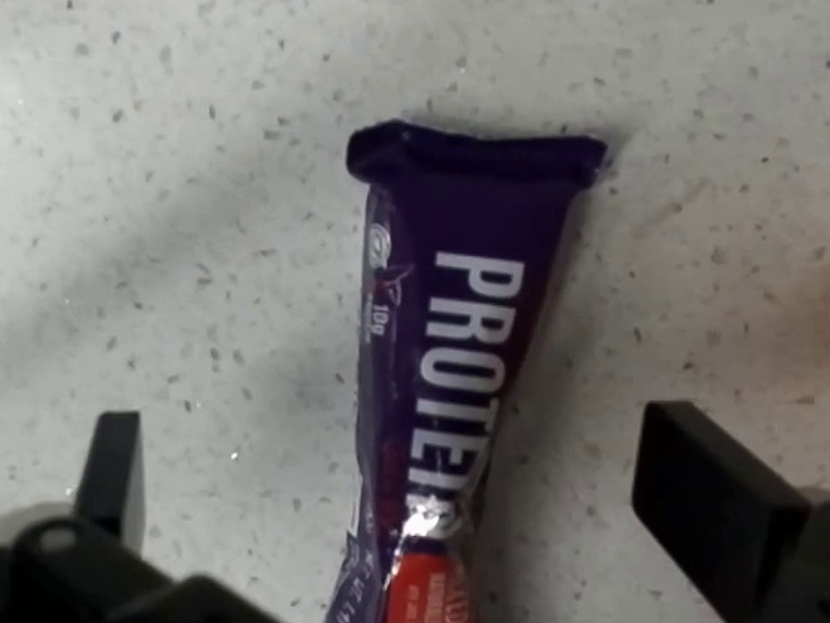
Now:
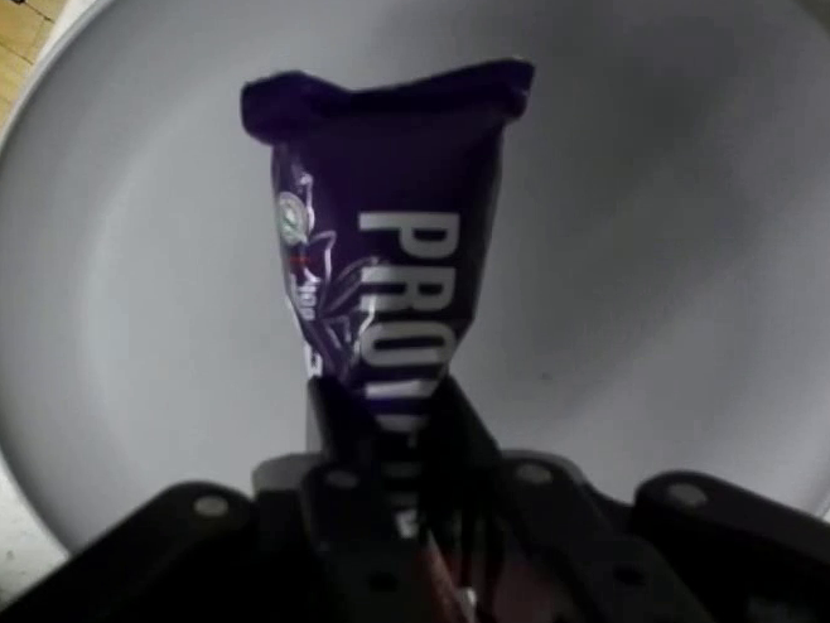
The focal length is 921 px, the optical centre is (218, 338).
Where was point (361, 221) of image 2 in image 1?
moved
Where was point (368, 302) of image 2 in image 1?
moved
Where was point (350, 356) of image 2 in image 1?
moved
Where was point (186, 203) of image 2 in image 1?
out of view
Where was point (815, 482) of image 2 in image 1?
out of view
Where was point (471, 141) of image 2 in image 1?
moved
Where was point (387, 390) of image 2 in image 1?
moved
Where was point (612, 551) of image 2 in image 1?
on the gripper
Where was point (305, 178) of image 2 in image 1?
moved
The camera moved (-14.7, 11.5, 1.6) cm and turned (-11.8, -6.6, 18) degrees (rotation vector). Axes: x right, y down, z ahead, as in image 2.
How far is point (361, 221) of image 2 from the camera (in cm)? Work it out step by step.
Match in image 1: it moved, so can't triangulate
Depth by eye ≈ 13.5 cm
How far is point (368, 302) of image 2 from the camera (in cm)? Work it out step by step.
Match in image 1: it moved, so can't triangulate
Depth by eye ≈ 14.0 cm
